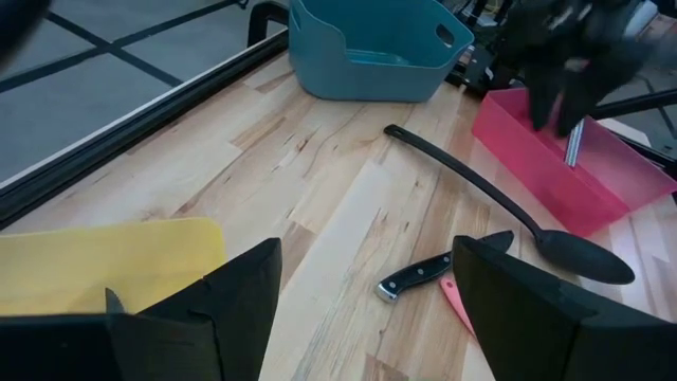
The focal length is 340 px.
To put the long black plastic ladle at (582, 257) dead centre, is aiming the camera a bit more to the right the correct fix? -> yes
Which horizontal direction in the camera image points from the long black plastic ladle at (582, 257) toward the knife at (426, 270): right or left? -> left
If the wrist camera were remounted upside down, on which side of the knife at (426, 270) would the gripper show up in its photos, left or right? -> right
